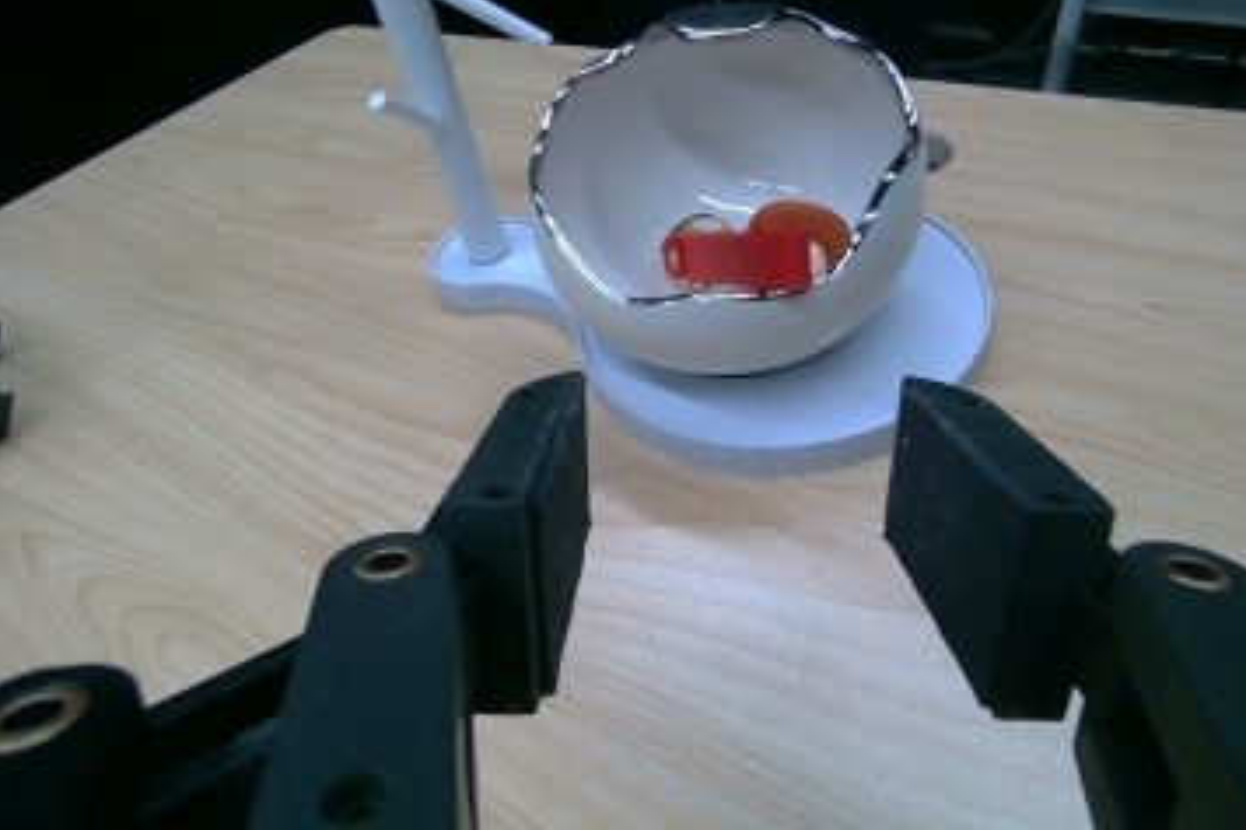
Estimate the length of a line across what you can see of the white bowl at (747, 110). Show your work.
True size ≈ 12.9 cm
Edge pixels: (530, 189), (925, 189)
Size in the image = 925 - 530 = 395 px
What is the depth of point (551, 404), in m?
0.095
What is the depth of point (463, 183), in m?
0.333
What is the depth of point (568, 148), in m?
0.282
